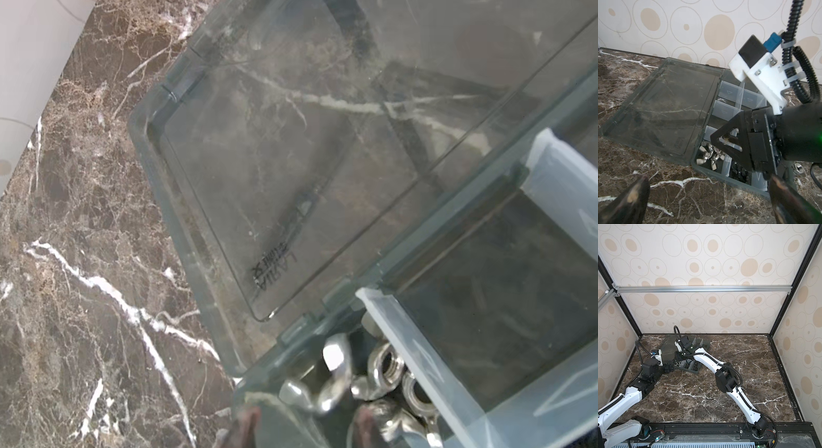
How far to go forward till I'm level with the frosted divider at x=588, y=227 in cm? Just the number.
5.0
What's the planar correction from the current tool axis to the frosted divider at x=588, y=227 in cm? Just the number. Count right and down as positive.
[10.0, -3.5]
